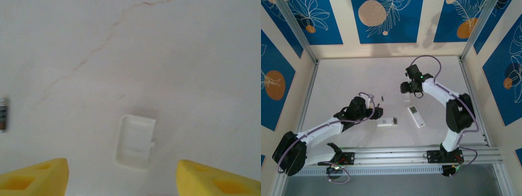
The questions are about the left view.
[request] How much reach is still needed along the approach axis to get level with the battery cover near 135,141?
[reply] roughly 3.3in
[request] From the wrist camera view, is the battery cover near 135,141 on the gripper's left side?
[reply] no
